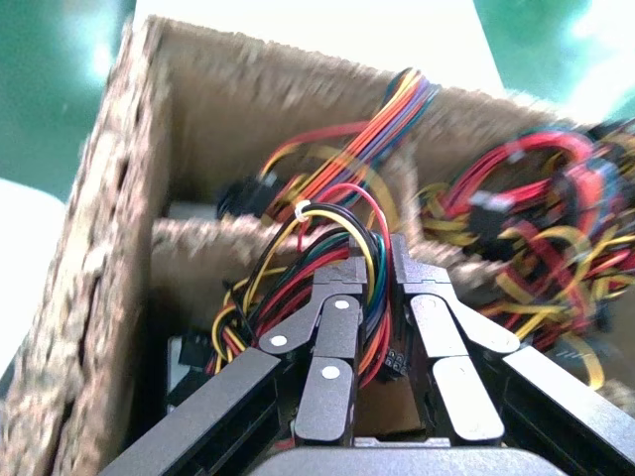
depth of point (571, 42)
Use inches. ~79.8 inches
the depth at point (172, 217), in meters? ~0.279 meters
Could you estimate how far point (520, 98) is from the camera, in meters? ~0.247 meters
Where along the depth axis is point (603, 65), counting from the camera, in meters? ~2.010 meters
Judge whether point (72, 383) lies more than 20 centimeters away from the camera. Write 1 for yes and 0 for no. 0
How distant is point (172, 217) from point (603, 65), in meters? ~2.429 meters
